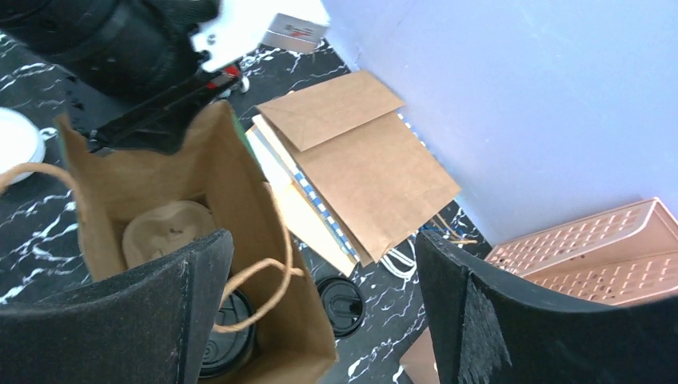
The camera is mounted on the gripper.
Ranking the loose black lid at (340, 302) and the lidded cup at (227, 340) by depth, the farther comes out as the loose black lid.
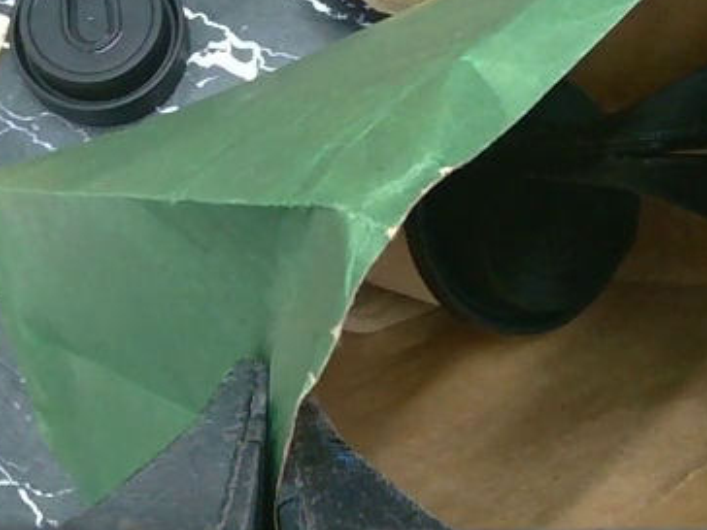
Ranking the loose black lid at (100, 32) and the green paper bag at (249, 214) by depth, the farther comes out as the loose black lid.
